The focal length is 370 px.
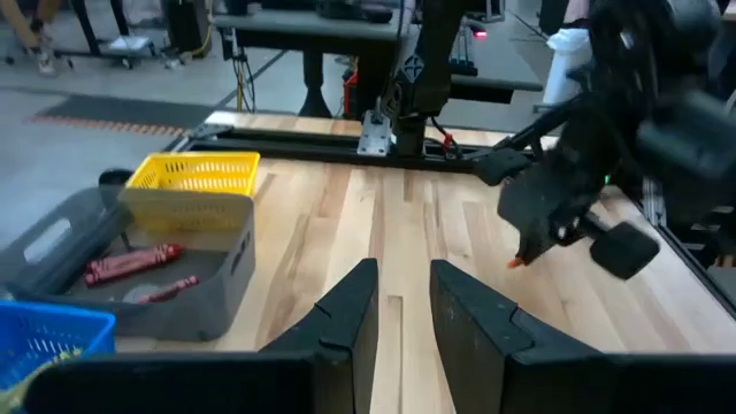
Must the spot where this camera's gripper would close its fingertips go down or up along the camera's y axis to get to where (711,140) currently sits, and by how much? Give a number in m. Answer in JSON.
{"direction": "up", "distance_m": 0.066}

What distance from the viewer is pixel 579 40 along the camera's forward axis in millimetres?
2881

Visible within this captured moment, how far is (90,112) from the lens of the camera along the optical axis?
2.78 m

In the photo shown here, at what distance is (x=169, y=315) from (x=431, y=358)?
23.8 cm

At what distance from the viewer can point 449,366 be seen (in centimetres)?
8.5

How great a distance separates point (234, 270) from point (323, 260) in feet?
0.39

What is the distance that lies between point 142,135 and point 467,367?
2.96m

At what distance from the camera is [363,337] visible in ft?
0.21

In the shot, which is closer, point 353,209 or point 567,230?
point 567,230

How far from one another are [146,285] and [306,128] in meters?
0.43

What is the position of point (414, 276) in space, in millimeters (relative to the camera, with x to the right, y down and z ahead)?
(50, 76, 431)

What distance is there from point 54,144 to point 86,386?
3119mm

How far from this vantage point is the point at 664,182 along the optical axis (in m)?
0.28

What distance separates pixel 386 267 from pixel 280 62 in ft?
12.88

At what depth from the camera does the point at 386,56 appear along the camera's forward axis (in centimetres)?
86.3

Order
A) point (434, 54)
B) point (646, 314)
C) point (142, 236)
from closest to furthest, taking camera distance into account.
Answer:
point (646, 314) → point (142, 236) → point (434, 54)

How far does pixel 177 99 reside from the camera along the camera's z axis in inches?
119.97

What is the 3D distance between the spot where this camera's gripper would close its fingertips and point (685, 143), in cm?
26.6

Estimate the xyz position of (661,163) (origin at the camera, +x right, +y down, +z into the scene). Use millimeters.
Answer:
(214, -34, 272)

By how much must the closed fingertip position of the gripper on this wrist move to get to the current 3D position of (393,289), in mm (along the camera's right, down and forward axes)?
(15, 68, 305)

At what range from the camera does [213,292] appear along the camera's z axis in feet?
1.05

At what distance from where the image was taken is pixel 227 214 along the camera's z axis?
1.395 feet

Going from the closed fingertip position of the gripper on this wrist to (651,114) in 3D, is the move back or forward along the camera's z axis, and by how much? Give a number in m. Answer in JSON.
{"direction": "forward", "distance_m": 0.165}

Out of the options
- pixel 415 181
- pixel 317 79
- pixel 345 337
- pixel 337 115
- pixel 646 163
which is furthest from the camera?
pixel 337 115

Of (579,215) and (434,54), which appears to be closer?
(579,215)

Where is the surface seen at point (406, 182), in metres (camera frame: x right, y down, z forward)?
(0.056, -0.045, 0.596)

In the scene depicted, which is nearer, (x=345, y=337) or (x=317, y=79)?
(x=345, y=337)
